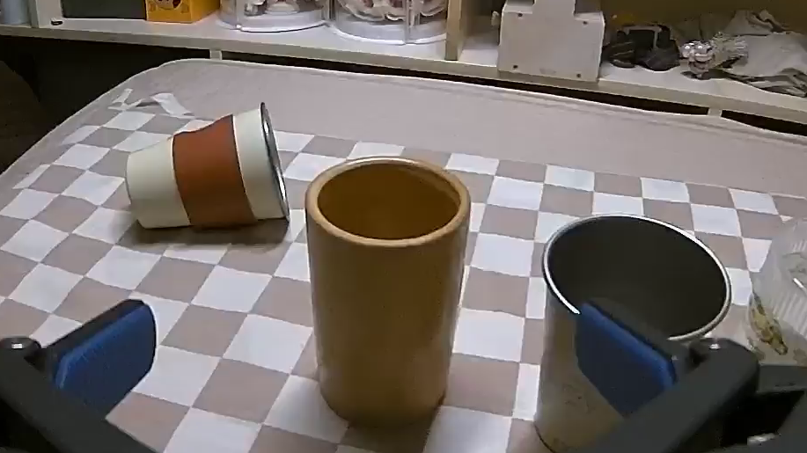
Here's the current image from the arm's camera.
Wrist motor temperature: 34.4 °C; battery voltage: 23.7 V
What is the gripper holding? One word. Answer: Nothing
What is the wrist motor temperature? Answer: 34.4 °C
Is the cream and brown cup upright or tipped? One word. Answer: Tipped
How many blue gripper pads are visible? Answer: Two pads
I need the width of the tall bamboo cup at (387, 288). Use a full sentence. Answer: The real-world width of the tall bamboo cup at (387, 288) is close to 6.7 centimeters.
